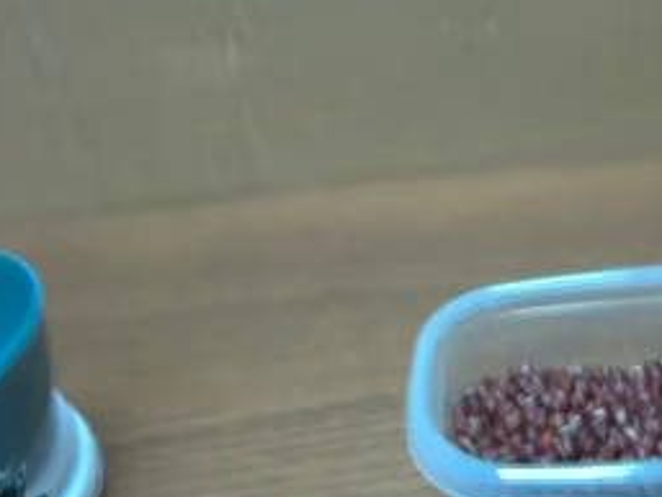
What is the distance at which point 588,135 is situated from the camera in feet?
1.975

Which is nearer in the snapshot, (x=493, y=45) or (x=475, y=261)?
(x=475, y=261)

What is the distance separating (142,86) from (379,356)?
0.307 m

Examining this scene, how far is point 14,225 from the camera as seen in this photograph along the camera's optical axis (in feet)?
2.302

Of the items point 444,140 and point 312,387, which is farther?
point 444,140

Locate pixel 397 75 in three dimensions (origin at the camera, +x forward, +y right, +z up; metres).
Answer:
(0.604, 0.050, 0.126)

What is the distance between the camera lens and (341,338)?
47.0 cm

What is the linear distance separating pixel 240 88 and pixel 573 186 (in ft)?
0.831

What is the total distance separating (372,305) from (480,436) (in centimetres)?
18.1

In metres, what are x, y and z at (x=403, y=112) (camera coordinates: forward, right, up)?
(0.617, 0.055, 0.102)

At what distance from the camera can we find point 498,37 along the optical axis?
0.578m

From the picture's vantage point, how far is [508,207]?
0.570m

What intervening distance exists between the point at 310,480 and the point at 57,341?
22.2 cm

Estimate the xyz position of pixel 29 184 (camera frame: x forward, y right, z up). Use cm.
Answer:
(69.4, -23.6, 5.2)

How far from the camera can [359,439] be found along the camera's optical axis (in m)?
0.395

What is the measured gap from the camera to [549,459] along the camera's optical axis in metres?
0.295

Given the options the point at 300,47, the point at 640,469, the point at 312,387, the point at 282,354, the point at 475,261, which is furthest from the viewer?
the point at 300,47

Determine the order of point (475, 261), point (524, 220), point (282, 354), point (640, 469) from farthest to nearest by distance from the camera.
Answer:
point (524, 220) → point (475, 261) → point (282, 354) → point (640, 469)

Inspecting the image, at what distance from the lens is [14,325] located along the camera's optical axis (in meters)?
0.394

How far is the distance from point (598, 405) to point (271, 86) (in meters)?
0.384

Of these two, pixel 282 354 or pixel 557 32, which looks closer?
pixel 282 354

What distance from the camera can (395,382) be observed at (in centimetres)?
42.7

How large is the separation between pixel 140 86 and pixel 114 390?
26.0 centimetres
